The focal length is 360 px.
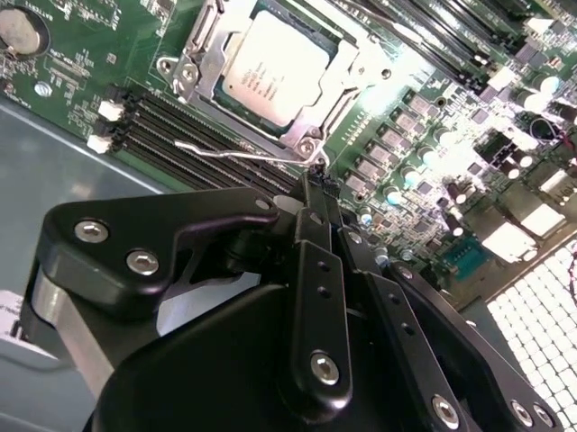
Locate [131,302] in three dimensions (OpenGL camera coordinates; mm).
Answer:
(-29, -17, -66)

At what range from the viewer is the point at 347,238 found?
4.83 inches

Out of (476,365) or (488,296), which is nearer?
(476,365)

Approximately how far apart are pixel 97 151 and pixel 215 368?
162 mm

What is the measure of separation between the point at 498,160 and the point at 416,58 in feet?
0.22

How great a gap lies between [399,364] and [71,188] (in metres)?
0.17

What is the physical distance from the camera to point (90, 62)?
180 millimetres

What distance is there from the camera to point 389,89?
17.7cm

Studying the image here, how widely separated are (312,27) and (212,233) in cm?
11.7

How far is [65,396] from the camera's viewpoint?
0.11m

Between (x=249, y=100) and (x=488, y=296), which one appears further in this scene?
(x=488, y=296)

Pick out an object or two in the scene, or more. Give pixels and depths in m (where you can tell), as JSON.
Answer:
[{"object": "thin wire locking lever", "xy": [239, 155]}, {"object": "cpu cover", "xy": [205, 67], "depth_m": 0.171}]

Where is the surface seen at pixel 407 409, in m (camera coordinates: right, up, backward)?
(0.022, -0.036, -0.065)

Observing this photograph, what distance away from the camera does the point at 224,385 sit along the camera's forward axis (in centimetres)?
6.0

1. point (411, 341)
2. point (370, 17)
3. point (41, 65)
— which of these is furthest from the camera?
point (41, 65)

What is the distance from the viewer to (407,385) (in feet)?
0.22

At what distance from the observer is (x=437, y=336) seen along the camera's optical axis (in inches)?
3.93

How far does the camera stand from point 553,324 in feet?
0.53
